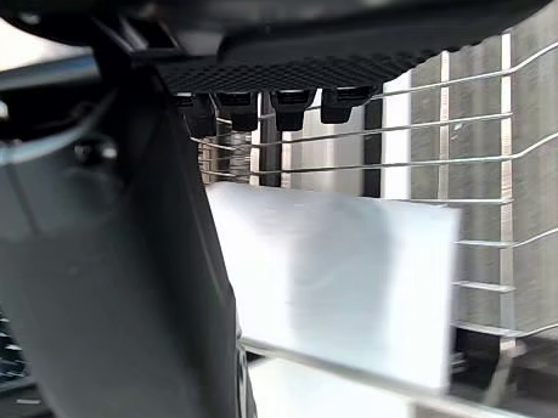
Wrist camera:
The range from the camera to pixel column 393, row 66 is 7.3 cm.
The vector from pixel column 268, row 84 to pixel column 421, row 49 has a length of 3.5 cm.
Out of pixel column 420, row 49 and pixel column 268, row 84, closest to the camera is pixel column 420, row 49.
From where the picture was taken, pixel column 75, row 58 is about 4.9 cm away.
